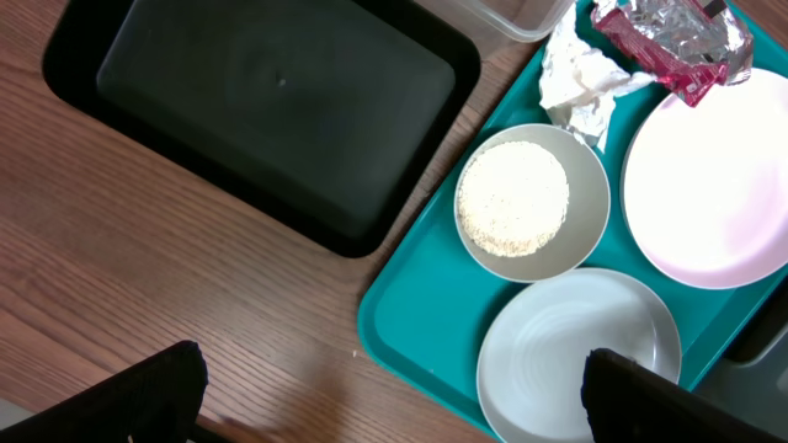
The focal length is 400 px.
**Are my finger tips less than 0.6 meters off from the white plate located at (589, 309)? Write 1 for yes and 0 for no.**
1

